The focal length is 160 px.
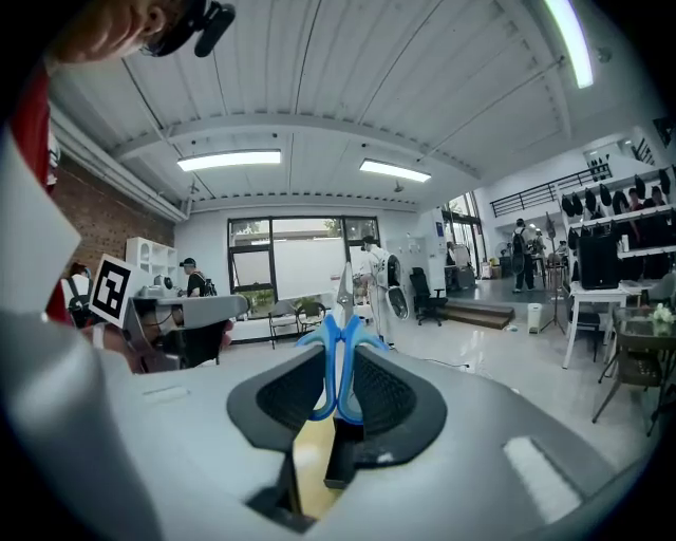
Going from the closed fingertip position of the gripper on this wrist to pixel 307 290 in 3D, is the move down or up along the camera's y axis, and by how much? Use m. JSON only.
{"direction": "down", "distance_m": 0.450}

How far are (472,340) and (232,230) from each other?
4692 millimetres

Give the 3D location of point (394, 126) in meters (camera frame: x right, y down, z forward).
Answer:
(0.638, -1.665, 1.463)

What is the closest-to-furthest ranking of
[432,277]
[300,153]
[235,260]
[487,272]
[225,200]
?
[300,153]
[225,200]
[235,260]
[432,277]
[487,272]

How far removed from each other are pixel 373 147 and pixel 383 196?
164.7 centimetres

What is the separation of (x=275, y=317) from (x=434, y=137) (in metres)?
3.89

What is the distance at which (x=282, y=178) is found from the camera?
7.711 ft

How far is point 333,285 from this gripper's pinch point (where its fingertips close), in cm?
285.7

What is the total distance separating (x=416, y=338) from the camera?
222.1 cm

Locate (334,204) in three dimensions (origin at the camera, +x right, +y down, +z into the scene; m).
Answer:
(-0.135, -1.325, 3.242)

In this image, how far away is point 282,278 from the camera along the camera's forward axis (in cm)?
320.9

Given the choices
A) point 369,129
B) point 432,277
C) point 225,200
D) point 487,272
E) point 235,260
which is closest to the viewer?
point 369,129

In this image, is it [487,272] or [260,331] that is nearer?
[260,331]

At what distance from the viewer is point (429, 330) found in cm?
240.9

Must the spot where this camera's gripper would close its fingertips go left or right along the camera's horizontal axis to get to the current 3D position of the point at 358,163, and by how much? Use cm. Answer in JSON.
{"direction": "right", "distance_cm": 28.4}

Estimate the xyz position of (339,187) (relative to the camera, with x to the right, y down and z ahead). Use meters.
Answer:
(-0.021, -1.551, 2.919)

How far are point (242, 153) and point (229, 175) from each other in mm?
1048

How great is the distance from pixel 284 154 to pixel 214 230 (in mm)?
2154

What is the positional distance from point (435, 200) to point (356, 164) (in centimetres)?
225.5

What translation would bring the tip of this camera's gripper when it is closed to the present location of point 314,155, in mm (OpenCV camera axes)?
(-362, -1601, 1832)

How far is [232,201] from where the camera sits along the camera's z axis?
2645 millimetres

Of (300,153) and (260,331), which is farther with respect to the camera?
(260,331)

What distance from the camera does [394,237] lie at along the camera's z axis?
150.04 inches

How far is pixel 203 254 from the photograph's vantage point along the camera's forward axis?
2599mm

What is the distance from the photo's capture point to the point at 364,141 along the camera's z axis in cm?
153.7

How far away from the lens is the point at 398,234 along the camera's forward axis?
12.613 ft

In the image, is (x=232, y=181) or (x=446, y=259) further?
(x=446, y=259)
